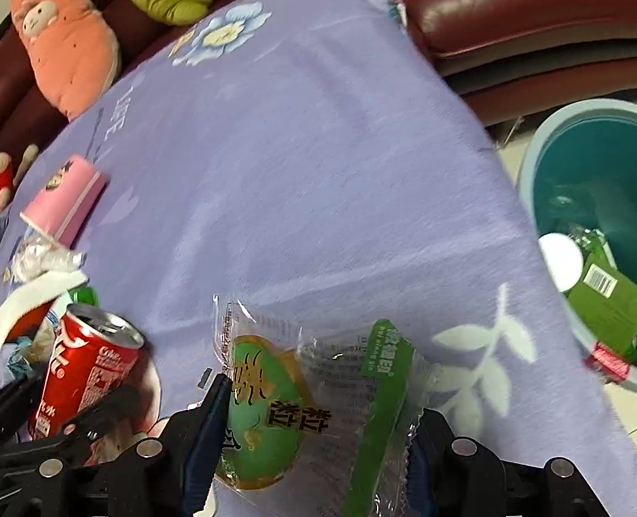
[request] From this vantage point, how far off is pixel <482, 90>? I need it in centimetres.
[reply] 50.4 cm
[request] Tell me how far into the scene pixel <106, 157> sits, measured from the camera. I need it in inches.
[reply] 13.8 in
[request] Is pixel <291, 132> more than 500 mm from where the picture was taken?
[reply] No
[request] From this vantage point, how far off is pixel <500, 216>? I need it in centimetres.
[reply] 14.9 cm
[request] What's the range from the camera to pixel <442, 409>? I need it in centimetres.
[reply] 12.6 cm
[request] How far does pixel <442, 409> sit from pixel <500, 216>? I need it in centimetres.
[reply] 9.2 cm
